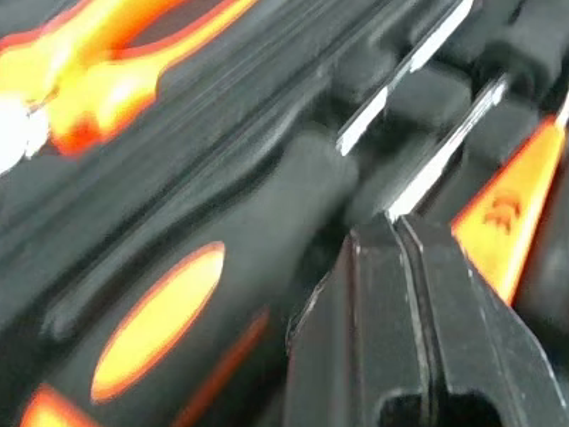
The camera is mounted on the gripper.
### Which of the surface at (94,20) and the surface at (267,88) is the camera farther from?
surface at (94,20)

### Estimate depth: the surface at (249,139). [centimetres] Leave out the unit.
12.2

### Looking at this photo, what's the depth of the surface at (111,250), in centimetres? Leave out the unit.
10.8

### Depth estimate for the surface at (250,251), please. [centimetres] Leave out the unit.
10.4

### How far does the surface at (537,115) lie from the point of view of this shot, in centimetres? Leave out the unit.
12.5

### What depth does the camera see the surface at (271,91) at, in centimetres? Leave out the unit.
13.0

